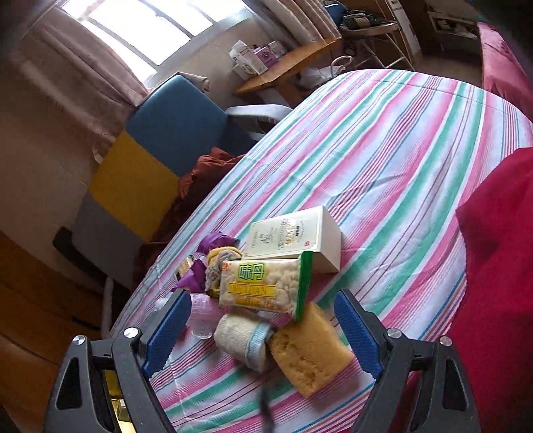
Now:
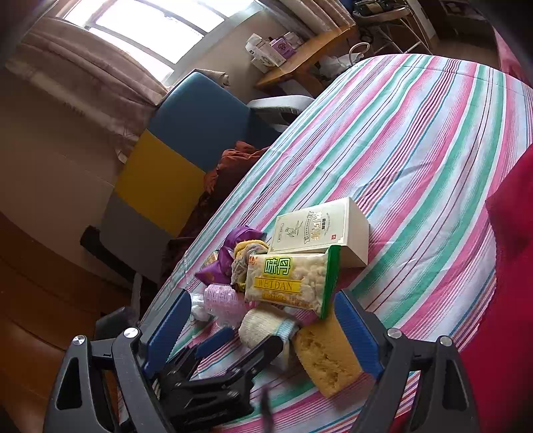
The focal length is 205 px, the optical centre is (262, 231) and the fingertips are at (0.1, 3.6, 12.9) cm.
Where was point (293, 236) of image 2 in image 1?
[267, 243]
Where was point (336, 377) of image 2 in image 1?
[314, 377]
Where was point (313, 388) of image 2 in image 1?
[292, 388]
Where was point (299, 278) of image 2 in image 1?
[273, 283]
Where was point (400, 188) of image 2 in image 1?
[372, 198]
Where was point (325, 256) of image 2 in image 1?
[298, 261]
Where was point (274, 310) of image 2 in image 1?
[248, 314]
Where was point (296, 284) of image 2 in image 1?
[270, 289]
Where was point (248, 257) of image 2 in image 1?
[221, 263]
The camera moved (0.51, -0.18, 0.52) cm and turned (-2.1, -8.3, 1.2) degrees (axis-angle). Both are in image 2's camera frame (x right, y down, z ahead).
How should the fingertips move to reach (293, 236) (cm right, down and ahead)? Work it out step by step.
Same point in image 1: (267, 243)
Lens distortion: small
With the camera's turn undone = (267, 243) rotated by (2.1, 8.3, -1.2) degrees = (297, 235)
Disparity in x = 297 - 293 = 4 px, too small to triangulate
Estimated depth ≈ 21.0 cm
Right of the camera = (x - centre x) · depth / focal length = (293 - 262) · 21.0 / 205 = 3.2 cm
Down from the camera = (y - centre y) · depth / focal length = (236 - 231) · 21.0 / 205 = 0.5 cm
From the fingertips = (right, down, depth) - fingertips = (3.2, 0.5, 21.0) - (0.1, 3.6, 12.9) = (3.1, -3.1, 8.1) cm
If I closed now, would that point be between the fingertips? no
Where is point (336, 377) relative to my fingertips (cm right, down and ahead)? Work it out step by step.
Same point in image 1: (314, 377)
Lens distortion: too large to triangulate
Estimated depth ≈ 12.7 cm
Right of the camera ≈ 6.1 cm
Down from the camera ≈ 11.8 cm
From the fingertips = (right, down, depth) - fingertips = (6.1, 11.8, 12.7) - (0.1, 3.6, 12.9) = (6.0, 8.2, -0.2) cm
If I closed now, would that point be between the fingertips? no
